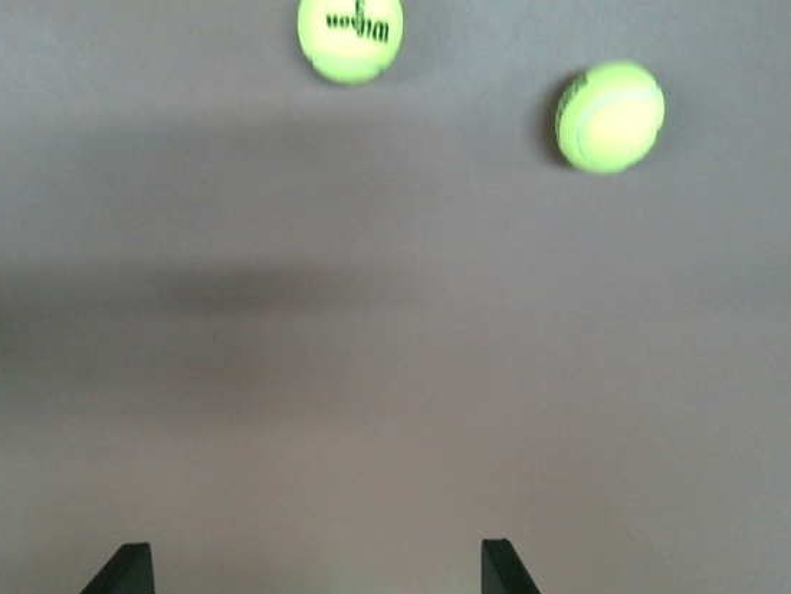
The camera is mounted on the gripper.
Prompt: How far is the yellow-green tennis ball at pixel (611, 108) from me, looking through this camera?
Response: 13.6 inches

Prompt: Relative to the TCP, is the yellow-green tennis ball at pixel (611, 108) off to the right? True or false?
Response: true

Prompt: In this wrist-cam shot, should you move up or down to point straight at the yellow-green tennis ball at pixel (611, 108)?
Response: up

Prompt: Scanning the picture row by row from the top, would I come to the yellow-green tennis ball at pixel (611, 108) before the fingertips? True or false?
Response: true

